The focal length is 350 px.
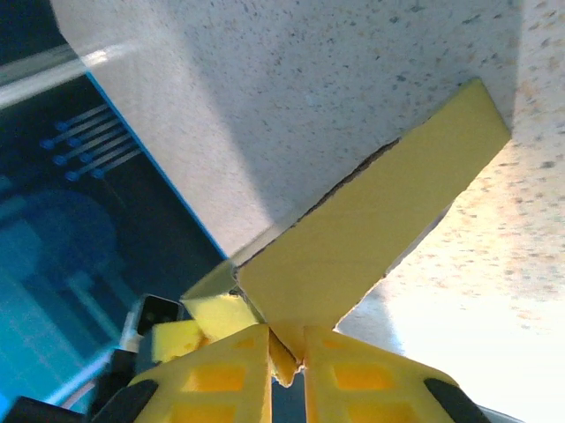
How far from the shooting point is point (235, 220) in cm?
48.9

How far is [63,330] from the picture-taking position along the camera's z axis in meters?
0.591

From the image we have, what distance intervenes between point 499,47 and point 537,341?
16.9 centimetres

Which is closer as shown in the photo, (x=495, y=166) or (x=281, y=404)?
(x=495, y=166)

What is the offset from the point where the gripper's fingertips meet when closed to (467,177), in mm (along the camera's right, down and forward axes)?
(69, -49, 39)

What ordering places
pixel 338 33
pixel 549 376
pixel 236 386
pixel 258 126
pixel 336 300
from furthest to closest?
pixel 258 126, pixel 549 376, pixel 338 33, pixel 336 300, pixel 236 386

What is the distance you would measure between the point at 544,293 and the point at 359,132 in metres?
0.132

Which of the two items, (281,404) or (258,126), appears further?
(281,404)

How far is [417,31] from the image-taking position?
150mm

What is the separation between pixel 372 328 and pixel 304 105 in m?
0.242

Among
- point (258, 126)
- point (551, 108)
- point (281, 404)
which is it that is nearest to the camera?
point (551, 108)

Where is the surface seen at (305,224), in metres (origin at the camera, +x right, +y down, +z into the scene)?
(0.006, 0.003, 0.101)

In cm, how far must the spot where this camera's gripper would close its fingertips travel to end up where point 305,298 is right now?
1.3

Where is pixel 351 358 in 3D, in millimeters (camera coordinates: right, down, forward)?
(14, 30, 71)

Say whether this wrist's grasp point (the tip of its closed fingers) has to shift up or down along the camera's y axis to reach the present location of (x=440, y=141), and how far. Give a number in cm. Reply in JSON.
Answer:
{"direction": "up", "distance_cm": 6.2}

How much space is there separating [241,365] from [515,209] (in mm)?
155

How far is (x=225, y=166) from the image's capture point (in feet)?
1.315

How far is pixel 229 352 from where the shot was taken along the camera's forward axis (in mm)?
75

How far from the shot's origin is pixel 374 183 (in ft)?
0.370

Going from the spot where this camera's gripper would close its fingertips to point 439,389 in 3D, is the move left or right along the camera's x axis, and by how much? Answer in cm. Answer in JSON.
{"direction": "right", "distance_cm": 2.6}

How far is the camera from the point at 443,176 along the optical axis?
0.126 m

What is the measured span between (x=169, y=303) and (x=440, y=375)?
0.329 m

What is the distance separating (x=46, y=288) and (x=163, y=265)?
0.197 meters

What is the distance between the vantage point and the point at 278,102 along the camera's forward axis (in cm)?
25.4

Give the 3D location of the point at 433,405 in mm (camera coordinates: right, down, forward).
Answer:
(24, 31, 55)

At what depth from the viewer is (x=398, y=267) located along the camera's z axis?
0.261m

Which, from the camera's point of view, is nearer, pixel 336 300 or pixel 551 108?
pixel 336 300
